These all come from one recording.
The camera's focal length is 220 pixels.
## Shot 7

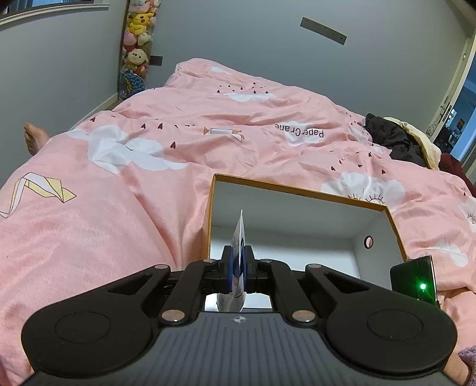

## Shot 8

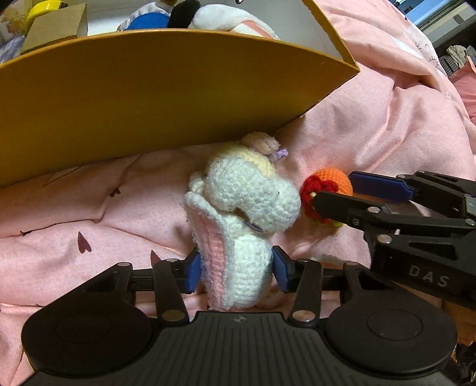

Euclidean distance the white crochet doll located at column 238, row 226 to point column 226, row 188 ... 2.3 centimeters.
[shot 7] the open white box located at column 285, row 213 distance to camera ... 32.9 centimeters.
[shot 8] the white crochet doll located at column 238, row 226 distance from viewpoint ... 12.6 centimeters.
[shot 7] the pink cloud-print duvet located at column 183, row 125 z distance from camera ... 48.4 centimeters.
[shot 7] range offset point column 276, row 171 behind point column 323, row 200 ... 12.1 centimeters.
